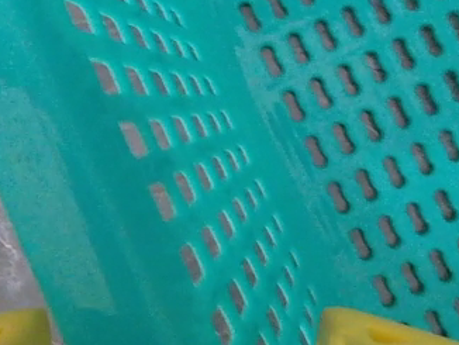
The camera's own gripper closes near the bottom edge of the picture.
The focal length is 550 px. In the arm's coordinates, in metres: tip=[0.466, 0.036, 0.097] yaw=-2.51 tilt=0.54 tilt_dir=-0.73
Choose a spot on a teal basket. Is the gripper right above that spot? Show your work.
Teal basket: pixel (280, 49)
Spot straight below the gripper: (214, 258)
Gap right in the picture ≈ 0.020 m
Gap up in the picture ≈ 0.063 m
Picture right, in the arm's axes = (cos(yaw), sin(yaw)) = (cos(-2.51), sin(-2.51)) = (-0.807, -0.590)
Picture up, in the arm's axes = (-sin(yaw), cos(yaw)) = (0.590, -0.807)
Move = gap right * picture right + gap up * picture up = 0.020 * (-0.807, -0.590) + 0.063 * (0.590, -0.807) = (0.021, -0.063) m
New position = tip + move = (0.466, 0.036) + (0.021, -0.063) = (0.487, -0.027) m
Distance to move = sqrt(0.021^2 + (-0.063)^2) = 0.066 m
Lined up (within 0.02 m)? 0.066 >= 0.02, so no
